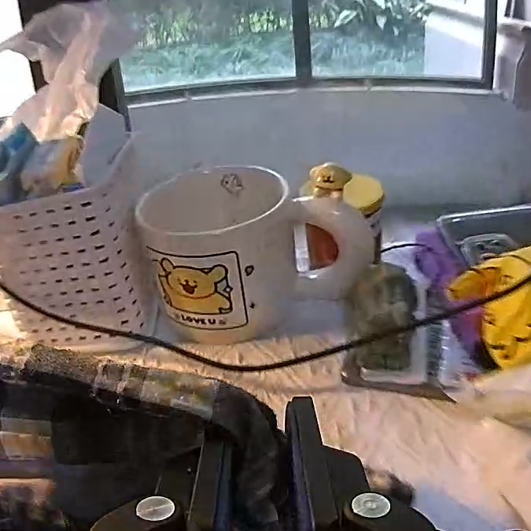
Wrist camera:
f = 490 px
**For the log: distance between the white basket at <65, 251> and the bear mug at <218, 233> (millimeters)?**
88mm

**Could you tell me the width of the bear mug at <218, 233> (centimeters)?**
12.3cm

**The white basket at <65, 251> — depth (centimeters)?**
26.2cm

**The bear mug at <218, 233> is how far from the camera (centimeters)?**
27.0cm

